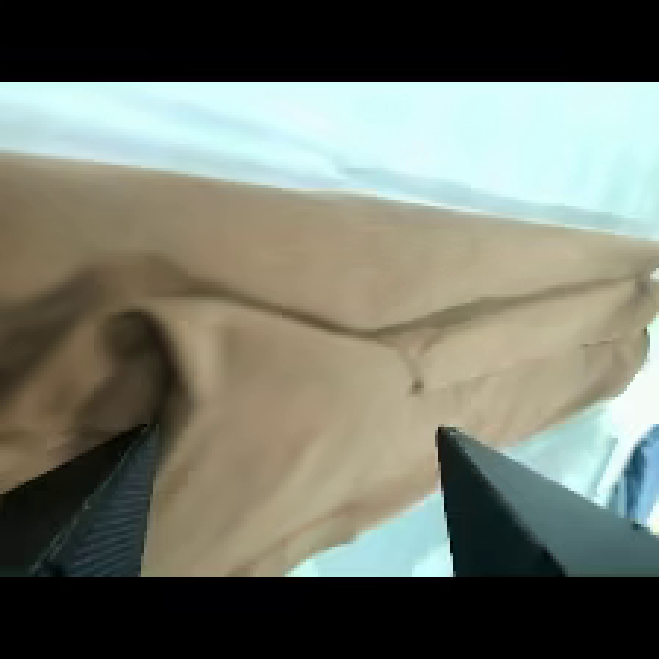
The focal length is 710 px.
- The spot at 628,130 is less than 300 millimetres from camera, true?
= no
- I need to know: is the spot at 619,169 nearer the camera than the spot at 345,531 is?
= no
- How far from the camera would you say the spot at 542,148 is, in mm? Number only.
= 392
